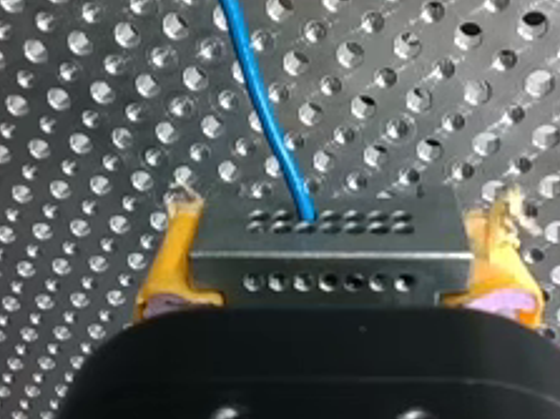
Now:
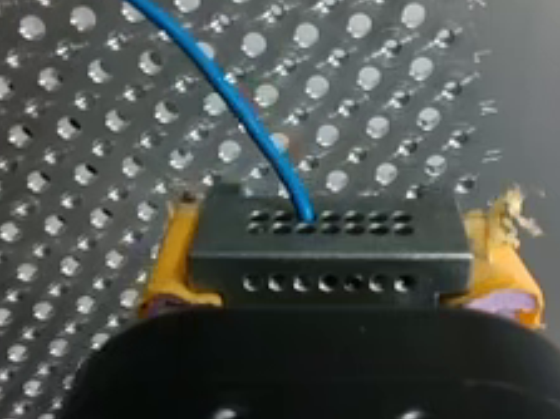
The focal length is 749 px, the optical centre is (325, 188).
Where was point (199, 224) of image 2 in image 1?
on the gripper
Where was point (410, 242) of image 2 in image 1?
moved
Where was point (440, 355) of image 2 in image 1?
on the gripper
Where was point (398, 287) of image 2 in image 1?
moved
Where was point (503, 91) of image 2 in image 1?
out of view
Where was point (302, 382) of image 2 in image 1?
on the gripper
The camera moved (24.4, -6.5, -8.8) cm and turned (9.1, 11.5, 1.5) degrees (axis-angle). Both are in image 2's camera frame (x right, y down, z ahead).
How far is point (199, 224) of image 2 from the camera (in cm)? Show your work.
In image 1: it moves with the camera, so can't triangulate
Depth: about 12.3 cm
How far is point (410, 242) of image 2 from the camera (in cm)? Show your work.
In image 1: it moved, so can't triangulate
Depth: about 11.6 cm
